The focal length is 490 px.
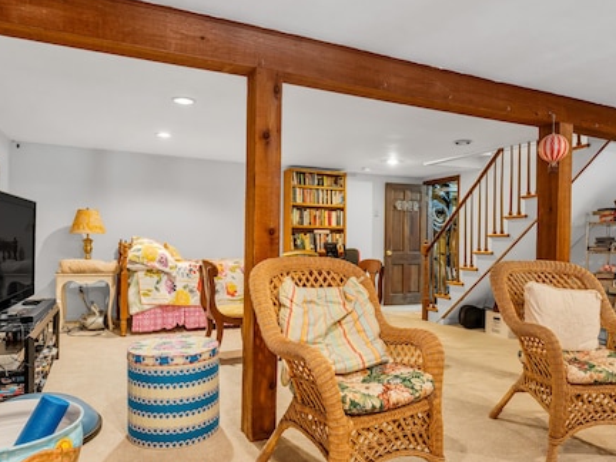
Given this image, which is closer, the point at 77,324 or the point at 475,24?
the point at 475,24

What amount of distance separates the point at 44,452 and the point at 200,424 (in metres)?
1.41

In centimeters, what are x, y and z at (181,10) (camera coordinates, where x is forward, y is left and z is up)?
(238, 60, 105)

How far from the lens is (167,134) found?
5093mm

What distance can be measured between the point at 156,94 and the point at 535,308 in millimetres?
3001

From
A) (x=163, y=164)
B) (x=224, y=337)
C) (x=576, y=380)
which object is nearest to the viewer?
(x=576, y=380)

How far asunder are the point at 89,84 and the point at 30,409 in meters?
2.69

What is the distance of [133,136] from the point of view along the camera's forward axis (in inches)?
206

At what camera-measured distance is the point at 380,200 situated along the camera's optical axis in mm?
7671

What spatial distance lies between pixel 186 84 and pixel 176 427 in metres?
2.26

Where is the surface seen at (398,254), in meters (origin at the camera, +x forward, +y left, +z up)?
(7.71, -1.44, -0.38)

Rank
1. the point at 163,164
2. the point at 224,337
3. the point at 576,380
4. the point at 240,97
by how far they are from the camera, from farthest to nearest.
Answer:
the point at 163,164 → the point at 224,337 → the point at 240,97 → the point at 576,380

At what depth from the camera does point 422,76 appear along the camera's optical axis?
9.82 ft

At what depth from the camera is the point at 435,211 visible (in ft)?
26.6

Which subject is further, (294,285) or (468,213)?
(468,213)

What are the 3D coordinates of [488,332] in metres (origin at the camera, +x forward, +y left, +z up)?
(5.48, -2.06, -1.16)

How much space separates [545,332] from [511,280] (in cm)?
58

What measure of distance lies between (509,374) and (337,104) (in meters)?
2.54

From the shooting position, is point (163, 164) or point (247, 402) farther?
point (163, 164)

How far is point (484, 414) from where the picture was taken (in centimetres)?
290

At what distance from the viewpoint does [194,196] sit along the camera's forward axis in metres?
6.55

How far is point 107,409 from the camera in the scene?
2952 millimetres

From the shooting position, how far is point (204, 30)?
7.98ft
